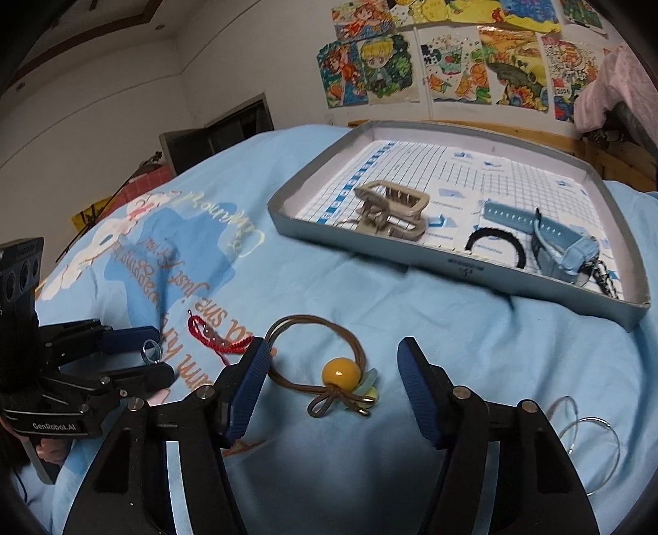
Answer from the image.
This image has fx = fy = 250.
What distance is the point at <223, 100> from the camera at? 1.499 meters.
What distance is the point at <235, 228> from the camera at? 0.258 meters.
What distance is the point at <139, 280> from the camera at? 0.193 meters.
